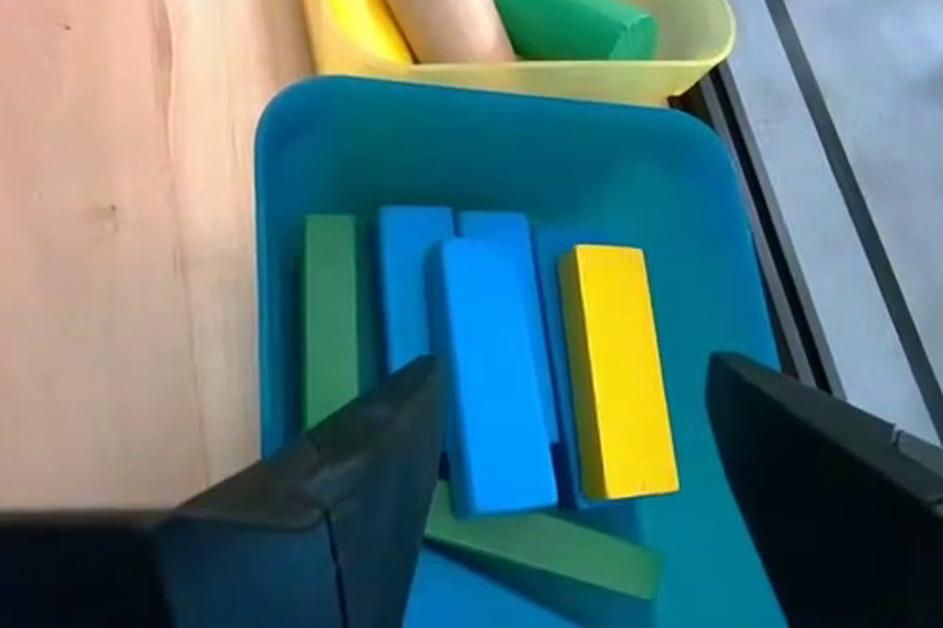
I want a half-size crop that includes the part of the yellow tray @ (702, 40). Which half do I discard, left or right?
left
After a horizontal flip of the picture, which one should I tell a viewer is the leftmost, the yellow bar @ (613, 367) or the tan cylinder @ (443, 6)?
the yellow bar
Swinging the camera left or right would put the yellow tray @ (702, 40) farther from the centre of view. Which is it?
left
